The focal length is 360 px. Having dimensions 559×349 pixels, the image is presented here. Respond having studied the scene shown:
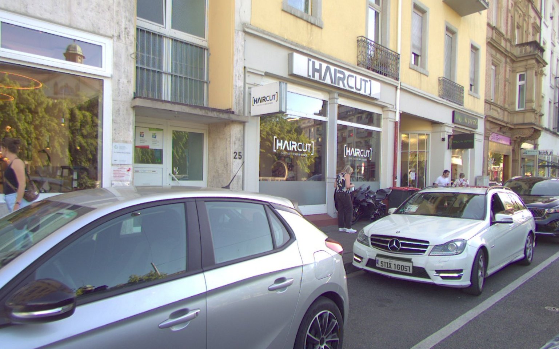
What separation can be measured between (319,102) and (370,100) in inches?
86.9

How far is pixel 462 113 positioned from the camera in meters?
16.5

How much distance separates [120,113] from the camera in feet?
19.4

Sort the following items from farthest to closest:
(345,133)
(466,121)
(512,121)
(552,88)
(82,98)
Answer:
1. (552,88)
2. (512,121)
3. (466,121)
4. (345,133)
5. (82,98)

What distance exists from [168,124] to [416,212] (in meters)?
5.10

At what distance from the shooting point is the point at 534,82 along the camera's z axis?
71.5 ft

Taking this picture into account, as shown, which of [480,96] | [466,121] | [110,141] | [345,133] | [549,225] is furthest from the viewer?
[480,96]

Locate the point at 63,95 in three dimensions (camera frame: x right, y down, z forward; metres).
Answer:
(-5.16, -1.82, 8.27)

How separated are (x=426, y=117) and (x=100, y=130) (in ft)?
44.2

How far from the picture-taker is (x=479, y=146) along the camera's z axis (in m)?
18.5

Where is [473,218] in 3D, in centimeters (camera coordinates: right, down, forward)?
(286, 63, 561)

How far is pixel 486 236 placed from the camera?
527 cm

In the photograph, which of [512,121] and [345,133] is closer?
[345,133]

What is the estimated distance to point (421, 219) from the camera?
5655mm

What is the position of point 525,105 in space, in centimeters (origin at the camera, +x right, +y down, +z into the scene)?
(1424, -388, 2226)

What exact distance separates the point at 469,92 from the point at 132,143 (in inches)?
624

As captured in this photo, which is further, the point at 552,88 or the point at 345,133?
the point at 552,88

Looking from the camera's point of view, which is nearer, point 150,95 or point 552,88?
point 150,95

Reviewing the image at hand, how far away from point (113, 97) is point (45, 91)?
5493 millimetres

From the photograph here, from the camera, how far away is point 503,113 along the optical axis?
69.1 feet

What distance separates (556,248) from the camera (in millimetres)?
8496

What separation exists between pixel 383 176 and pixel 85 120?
363 inches

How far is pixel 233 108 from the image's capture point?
765 cm
